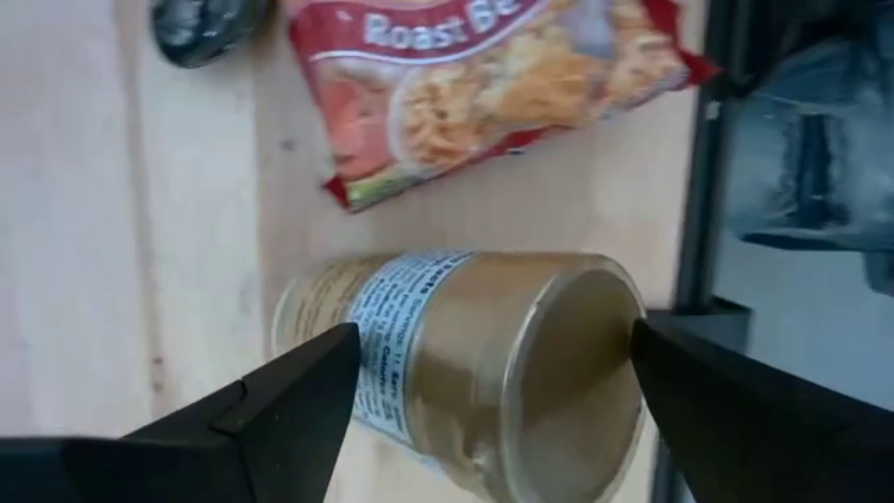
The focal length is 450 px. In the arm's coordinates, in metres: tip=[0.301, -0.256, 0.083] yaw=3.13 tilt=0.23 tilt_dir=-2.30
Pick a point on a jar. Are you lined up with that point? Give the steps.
Jar: at (475, 365)
Spot straight below the gripper: (492, 334)
Error right in the picture ≈ -0.009 m
Error up in the picture ≈ 0.002 m
Picture right, in the arm's axes = (cos(yaw), sin(yaw)) = (cos(3.13), sin(3.13)) = (-1.000, 0.012)
Picture up, in the arm's axes = (-sin(yaw), cos(yaw)) = (-0.012, -1.000)
Move = error right * picture right + error up * picture up = -0.009 * (-1.000, 0.012) + 0.002 * (-0.012, -1.000) = (0.009, -0.002) m
Target = tip + move = (0.301, -0.256) + (0.009, -0.002) = (0.310, -0.258) m
Length of the move = sqrt(0.009^2 + (-0.002)^2) = 0.009 m
Lined up (within 0.02 m)? 0.009 < 0.02, so yes
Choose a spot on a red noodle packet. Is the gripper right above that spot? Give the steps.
Red noodle packet: at (488, 77)
Spot straight below the gripper: (492, 334)
Error right in the picture ≈ 0.009 m
Error up in the picture ≈ 0.069 m
Picture right, in the arm's axes = (cos(yaw), sin(yaw)) = (cos(3.13), sin(3.13)) = (-1.000, 0.012)
Picture up, in the arm's axes = (-sin(yaw), cos(yaw)) = (-0.012, -1.000)
Move = error right * picture right + error up * picture up = 0.009 * (-1.000, 0.012) + 0.069 * (-0.012, -1.000) = (-0.010, -0.069) m
Target = tip + move = (0.301, -0.256) + (-0.010, -0.069) = (0.291, -0.325) m
Length of the move = sqrt((-0.010)^2 + (-0.069)^2) = 0.070 m
Lined up (within 0.02 m)? 0.070 >= 0.02, so no
